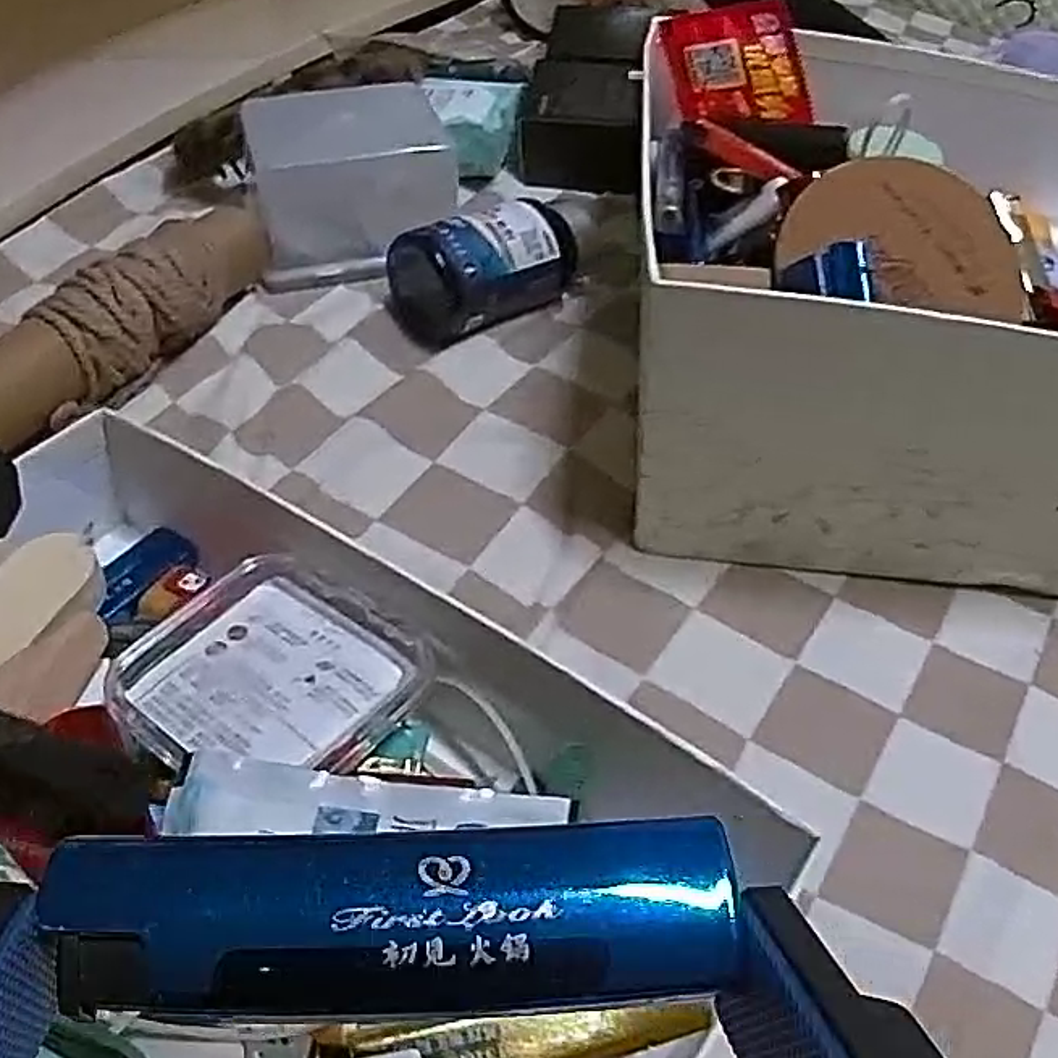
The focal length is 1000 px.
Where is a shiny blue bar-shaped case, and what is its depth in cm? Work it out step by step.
Position in the image: (391, 923)
Edges: (393, 834), (400, 1018)
Apparent size = sqrt((400 - 393)**2 + (1018 - 834)**2) = 184 px
Real size ~ 2.0 cm
Distance from the camera = focal length * real size / apparent size = 1000 * 2.0 / 184 = 10.9 cm
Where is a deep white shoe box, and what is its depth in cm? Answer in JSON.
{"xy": [997, 478], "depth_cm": 28.3}
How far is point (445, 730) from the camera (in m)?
0.274
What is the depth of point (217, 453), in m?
0.375
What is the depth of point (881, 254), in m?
0.314
